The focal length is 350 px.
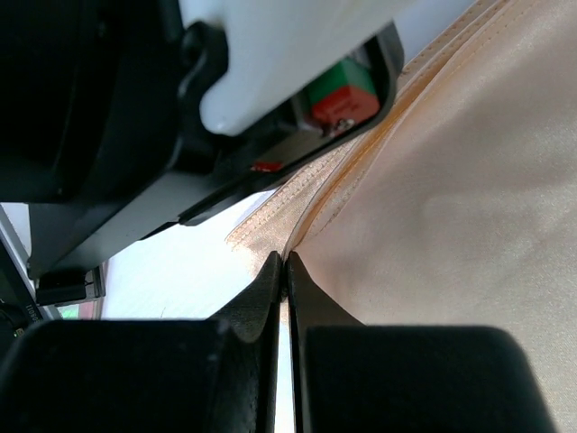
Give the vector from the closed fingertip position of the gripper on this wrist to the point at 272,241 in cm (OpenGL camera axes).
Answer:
(-0.5, 0.6, -1.7)

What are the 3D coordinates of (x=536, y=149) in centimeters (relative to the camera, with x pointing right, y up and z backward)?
(8.5, 2.3, -11.9)

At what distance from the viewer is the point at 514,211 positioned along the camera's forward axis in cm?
12.4

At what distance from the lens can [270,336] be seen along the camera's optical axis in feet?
0.209

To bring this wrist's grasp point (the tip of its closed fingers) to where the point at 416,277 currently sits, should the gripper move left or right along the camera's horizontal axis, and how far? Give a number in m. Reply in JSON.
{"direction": "right", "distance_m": 0.053}

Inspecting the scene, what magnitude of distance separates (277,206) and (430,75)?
3.24 inches

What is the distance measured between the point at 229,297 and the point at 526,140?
5.84 inches

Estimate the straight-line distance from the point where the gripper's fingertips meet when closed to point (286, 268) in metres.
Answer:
0.021

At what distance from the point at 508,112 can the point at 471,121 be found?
12 millimetres

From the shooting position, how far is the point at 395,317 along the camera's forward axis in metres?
0.144

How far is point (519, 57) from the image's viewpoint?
0.389 ft

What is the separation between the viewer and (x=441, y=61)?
12.9 cm

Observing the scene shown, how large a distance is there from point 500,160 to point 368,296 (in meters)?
0.073

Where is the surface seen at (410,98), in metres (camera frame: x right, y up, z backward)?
(0.046, 0.045, -0.134)

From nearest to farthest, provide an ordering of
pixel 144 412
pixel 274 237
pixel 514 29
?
pixel 144 412 < pixel 514 29 < pixel 274 237

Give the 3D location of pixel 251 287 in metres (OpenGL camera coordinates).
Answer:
(-0.011, -0.020, -0.101)

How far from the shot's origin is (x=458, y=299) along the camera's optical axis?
134mm

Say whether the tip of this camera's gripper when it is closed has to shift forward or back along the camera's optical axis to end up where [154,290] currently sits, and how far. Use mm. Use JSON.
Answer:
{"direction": "forward", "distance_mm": 61}

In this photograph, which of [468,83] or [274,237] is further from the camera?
[274,237]

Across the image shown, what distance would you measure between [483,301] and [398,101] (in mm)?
82

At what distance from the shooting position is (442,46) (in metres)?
0.127

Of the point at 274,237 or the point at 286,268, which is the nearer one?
the point at 286,268

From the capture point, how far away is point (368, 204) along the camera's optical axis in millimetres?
146

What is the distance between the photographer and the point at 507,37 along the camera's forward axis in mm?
120

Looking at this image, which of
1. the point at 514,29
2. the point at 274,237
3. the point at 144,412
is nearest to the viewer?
the point at 144,412

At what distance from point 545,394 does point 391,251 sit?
7.3cm

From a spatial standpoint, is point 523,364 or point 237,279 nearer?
point 523,364
